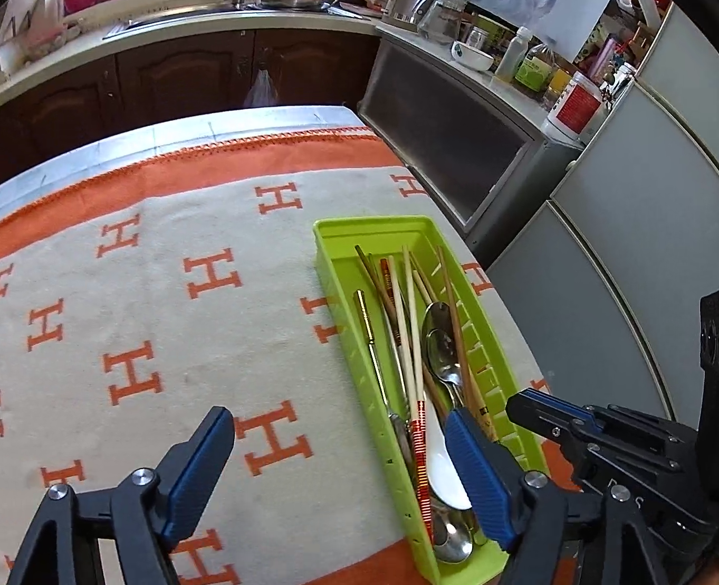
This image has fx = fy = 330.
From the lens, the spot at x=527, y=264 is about 641 millimeters away.
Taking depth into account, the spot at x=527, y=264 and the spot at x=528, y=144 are 256 millimeters apart.
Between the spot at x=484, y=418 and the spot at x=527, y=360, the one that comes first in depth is the spot at x=484, y=418.
